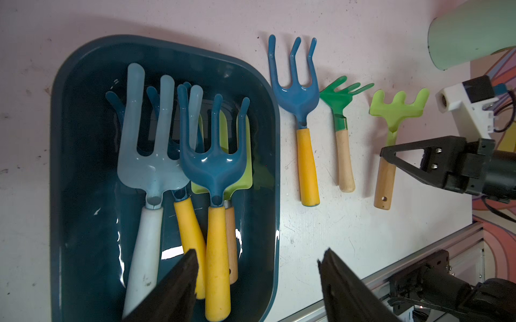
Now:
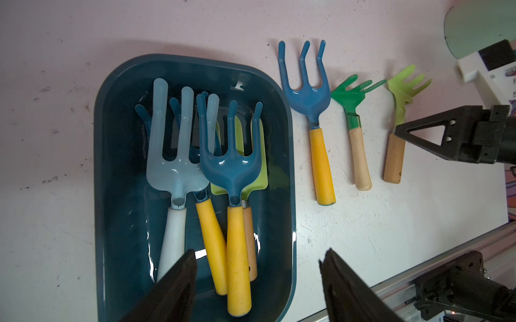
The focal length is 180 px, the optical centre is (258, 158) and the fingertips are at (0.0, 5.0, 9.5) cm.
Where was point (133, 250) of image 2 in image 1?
[100, 253]
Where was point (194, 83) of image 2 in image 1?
[175, 71]
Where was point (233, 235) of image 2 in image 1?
[213, 237]
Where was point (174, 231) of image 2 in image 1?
[148, 232]
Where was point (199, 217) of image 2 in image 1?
[178, 218]
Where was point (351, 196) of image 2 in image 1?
[335, 197]
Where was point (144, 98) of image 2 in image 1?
[117, 84]
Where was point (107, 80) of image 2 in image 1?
[69, 60]
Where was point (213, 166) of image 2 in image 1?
[195, 163]
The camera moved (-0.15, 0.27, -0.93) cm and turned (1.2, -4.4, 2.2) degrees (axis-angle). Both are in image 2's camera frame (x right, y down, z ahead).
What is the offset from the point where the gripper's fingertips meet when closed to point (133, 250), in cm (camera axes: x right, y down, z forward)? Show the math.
Same point in image 1: (100, 253)
Lens distortion: small
Without the rotation = (100, 253) rotated by (-1.2, 4.4, -2.2) degrees = (125, 257)
Disparity in x = 125 − 133 = -8 px, too small to triangulate
Estimated depth ≈ 18.5 cm
Right of the camera ≈ -12.9 cm
Down from the camera ≈ 8.9 cm
Offset = (right, down, depth) − fingertips = (-12.9, 8.9, 18.5) − (0.0, 5.0, 9.5) = (-12.9, 3.9, 9.0) cm
Between the fingers? no
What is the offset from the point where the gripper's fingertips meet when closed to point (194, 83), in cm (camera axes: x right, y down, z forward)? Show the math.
Same point in image 1: (175, 71)
Lens distortion: small
Without the rotation = (175, 71) rotated by (-1.2, 4.4, -2.2) degrees = (189, 81)
Disparity in x = 189 − 194 = -5 px, too small to triangulate
Estimated depth ≈ 18.8 cm
Right of the camera ≈ -6.6 cm
Down from the camera ≈ -7.4 cm
Offset = (right, down, depth) − fingertips = (-6.6, -7.4, 18.8) − (0.0, 5.0, 9.5) = (-6.6, -12.4, 9.3) cm
Between the fingers? no
